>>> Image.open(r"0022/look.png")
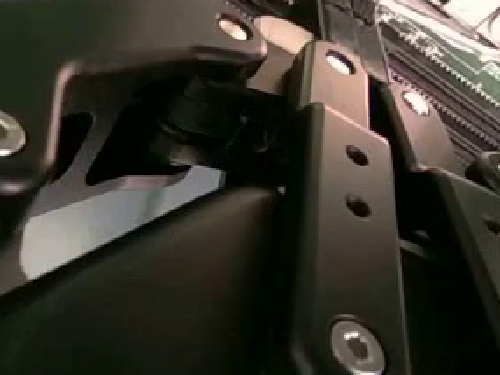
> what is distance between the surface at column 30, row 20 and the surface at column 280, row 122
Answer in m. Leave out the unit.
0.042
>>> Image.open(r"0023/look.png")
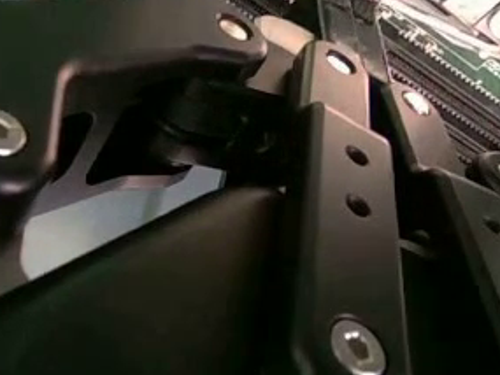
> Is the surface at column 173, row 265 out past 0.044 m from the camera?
yes
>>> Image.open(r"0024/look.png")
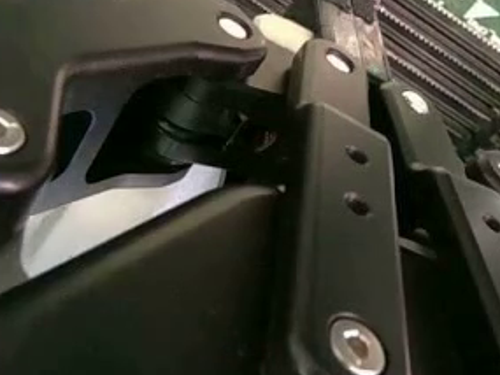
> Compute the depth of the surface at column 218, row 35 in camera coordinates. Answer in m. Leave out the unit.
0.112
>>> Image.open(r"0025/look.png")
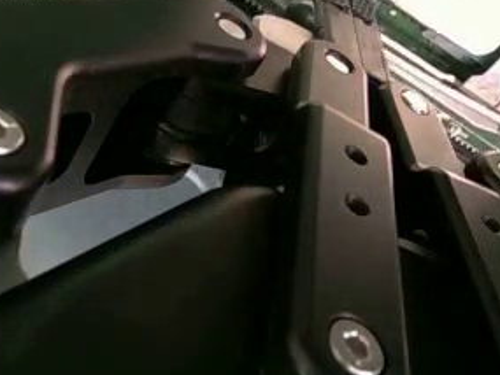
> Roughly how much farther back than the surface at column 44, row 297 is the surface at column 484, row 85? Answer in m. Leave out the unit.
0.085
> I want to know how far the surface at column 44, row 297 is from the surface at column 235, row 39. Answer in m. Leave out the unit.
0.061
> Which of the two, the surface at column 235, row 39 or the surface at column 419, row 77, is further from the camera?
surface at column 419, row 77
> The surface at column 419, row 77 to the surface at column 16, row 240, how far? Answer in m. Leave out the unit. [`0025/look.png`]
0.111
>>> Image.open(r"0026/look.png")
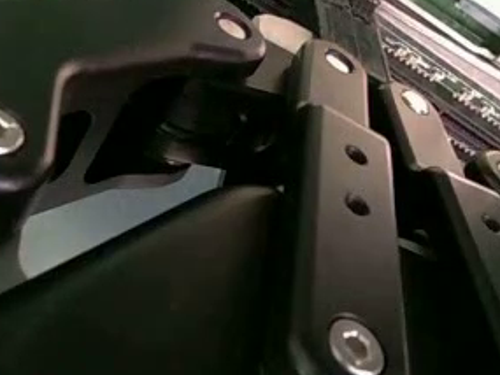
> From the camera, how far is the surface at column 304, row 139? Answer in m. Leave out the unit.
0.098
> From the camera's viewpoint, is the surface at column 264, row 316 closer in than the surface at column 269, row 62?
yes
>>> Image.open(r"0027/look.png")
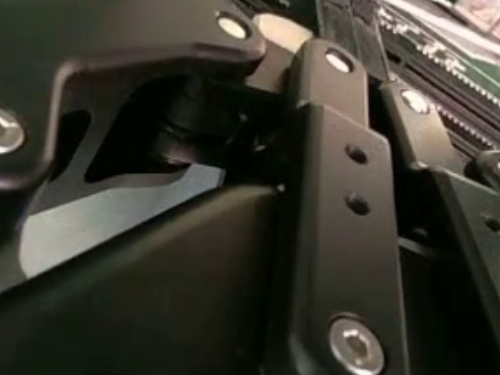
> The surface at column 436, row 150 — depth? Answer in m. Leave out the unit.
0.119
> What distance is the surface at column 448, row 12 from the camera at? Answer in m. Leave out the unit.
0.151
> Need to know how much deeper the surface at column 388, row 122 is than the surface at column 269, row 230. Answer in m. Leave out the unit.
0.035
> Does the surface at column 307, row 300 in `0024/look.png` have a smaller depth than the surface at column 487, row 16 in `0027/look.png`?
yes
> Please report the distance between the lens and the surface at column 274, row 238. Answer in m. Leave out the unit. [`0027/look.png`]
0.087
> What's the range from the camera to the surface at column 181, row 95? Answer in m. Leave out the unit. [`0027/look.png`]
0.112
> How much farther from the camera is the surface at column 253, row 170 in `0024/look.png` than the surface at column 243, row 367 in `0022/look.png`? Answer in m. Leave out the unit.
0.046
